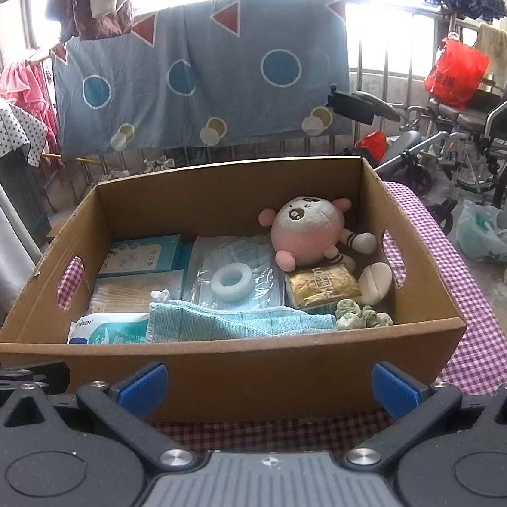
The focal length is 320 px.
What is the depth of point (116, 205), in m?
0.413
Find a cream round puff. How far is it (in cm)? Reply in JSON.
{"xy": [376, 283], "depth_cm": 34.9}
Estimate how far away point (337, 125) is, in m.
1.628
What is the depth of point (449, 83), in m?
0.977
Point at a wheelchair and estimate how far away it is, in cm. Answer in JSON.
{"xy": [501, 133], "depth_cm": 83.3}
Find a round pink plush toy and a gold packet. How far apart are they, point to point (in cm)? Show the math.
Round pink plush toy: pixel (308, 231), depth ≈ 36.9 cm
Gold packet: pixel (323, 287), depth ≈ 34.8 cm
Gap in the image plane ≈ 6.6 cm
Depth gap = 36.9 - 34.8 = 2.1 cm
Straight-line distance = √(gap in the image plane² + depth gap²) = √(6.6² + 2.1²) = 6.9 cm
